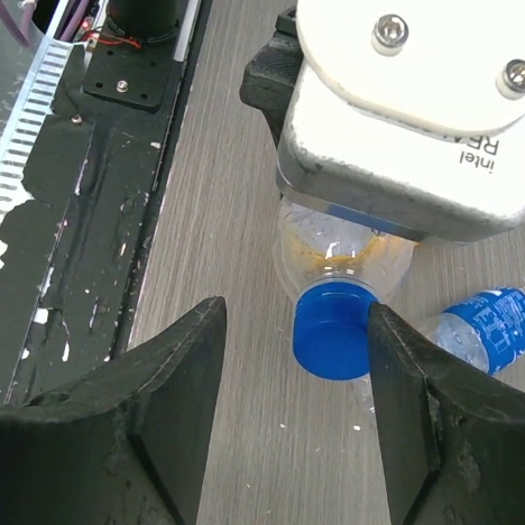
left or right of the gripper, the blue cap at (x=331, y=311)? right
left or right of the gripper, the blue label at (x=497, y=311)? right
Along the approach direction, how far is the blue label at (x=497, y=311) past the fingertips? 14.1 centimeters
